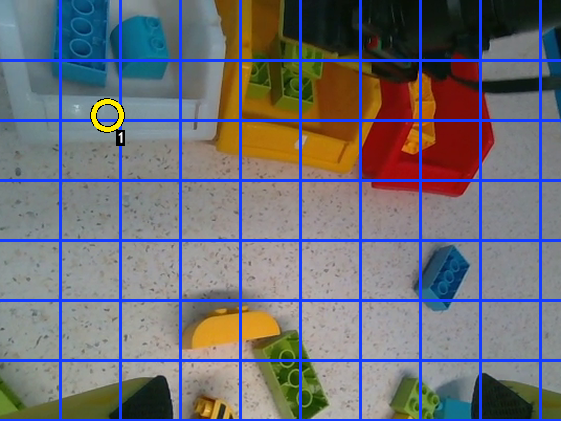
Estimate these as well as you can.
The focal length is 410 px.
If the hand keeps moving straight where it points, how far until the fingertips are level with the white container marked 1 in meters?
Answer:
0.194
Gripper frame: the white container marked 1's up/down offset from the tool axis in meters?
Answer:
0.033 up
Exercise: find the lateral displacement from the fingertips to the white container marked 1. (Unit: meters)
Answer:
0.135 left
